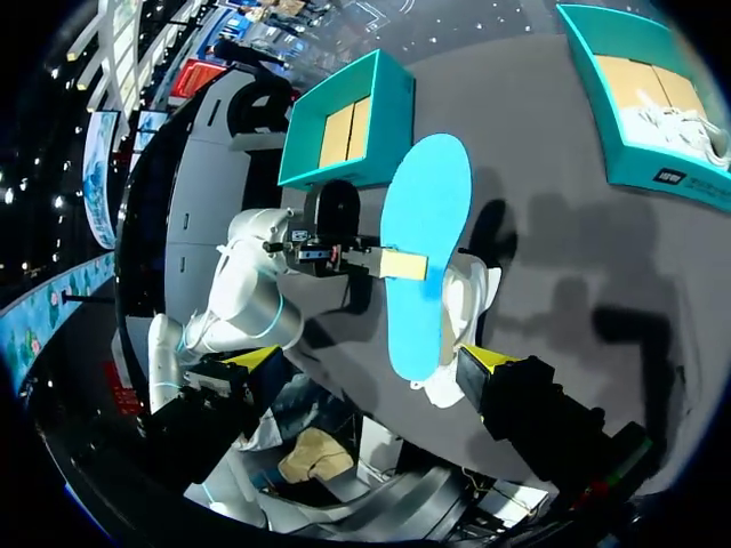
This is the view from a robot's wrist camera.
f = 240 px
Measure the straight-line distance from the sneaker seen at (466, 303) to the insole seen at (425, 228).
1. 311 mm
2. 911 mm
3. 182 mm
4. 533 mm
3.
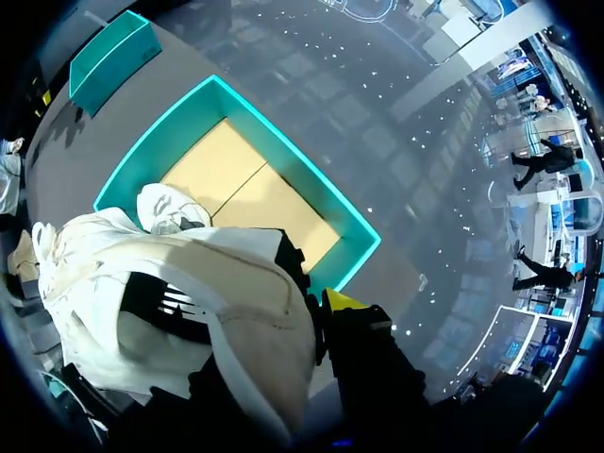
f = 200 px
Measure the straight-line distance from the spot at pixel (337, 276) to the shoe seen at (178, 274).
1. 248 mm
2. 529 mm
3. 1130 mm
1.
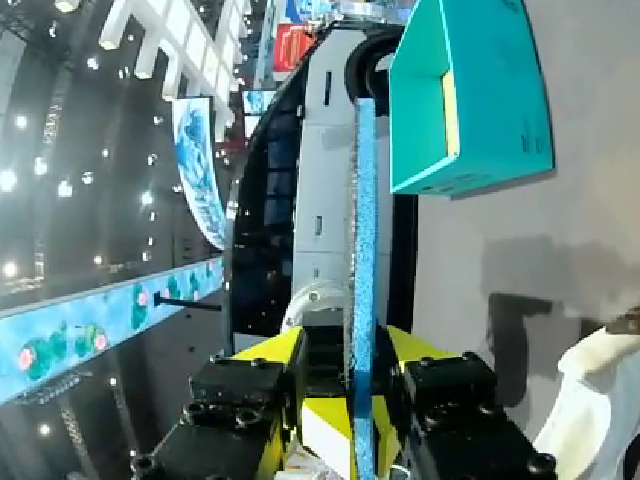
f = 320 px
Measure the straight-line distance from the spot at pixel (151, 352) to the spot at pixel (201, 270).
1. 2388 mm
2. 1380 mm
1.
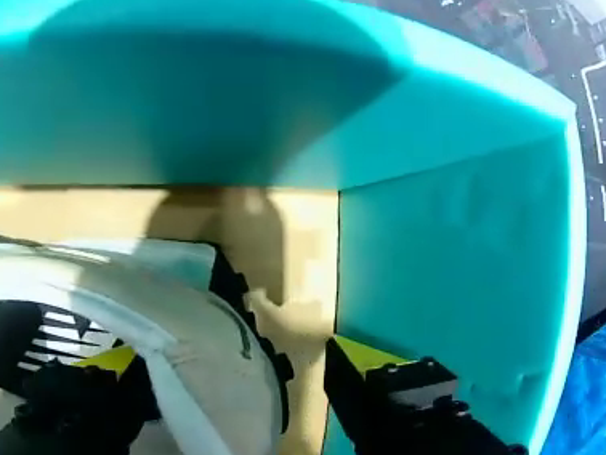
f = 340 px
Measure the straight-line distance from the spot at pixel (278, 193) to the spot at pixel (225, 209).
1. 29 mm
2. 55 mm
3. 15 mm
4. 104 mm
1.
